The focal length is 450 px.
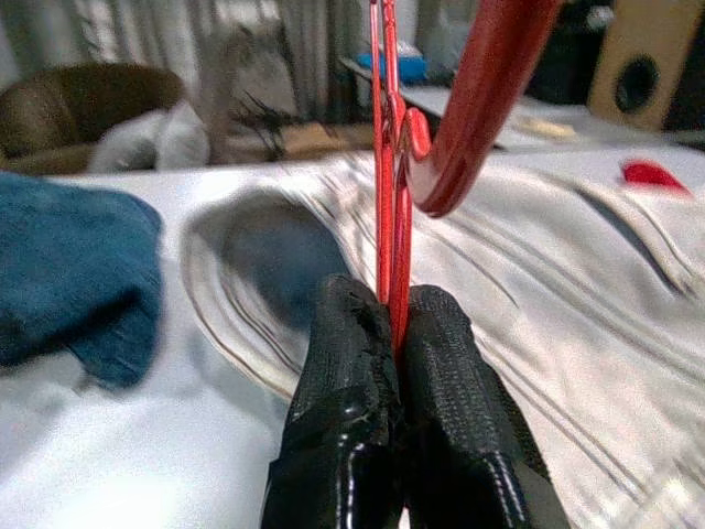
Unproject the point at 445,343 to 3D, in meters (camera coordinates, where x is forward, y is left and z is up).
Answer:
(0.071, -0.014, -0.013)

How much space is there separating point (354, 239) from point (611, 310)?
12.5 centimetres

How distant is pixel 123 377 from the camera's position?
0.933 feet

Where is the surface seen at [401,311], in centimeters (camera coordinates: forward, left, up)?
(8.2, -0.9, -0.9)

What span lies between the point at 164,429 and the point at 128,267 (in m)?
0.10

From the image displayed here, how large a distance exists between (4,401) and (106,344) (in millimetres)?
67

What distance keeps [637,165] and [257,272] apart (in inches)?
19.85

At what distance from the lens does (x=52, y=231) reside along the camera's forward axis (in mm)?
344

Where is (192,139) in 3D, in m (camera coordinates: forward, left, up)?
(1.290, 0.472, 0.350)

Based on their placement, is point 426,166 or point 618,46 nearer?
point 426,166

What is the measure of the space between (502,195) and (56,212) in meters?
0.34

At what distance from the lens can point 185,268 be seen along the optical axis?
23.6cm

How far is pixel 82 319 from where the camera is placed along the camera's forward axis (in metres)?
0.29

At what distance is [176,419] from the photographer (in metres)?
0.27

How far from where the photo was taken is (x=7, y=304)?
29.4 cm

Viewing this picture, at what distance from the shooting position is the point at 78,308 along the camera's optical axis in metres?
0.28

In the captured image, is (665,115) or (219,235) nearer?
(219,235)

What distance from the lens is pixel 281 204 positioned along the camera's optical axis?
0.22 m

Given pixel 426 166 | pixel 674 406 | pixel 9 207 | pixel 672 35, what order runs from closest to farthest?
pixel 426 166, pixel 674 406, pixel 9 207, pixel 672 35

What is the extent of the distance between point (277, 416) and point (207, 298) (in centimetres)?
8.5

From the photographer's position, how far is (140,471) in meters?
0.24

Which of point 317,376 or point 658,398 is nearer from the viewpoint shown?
point 317,376

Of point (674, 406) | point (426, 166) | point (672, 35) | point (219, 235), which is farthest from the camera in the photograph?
point (672, 35)
